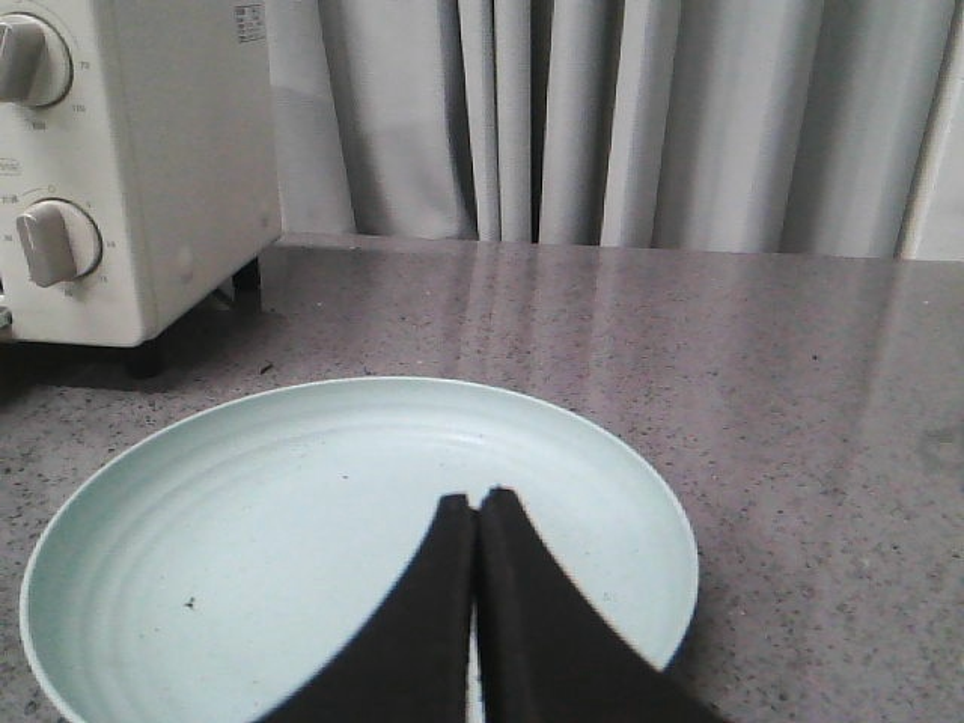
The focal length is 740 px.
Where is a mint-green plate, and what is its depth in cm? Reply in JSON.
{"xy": [213, 565], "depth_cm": 24.1}
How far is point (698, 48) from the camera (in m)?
0.63
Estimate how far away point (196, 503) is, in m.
0.27
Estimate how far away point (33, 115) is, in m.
0.31
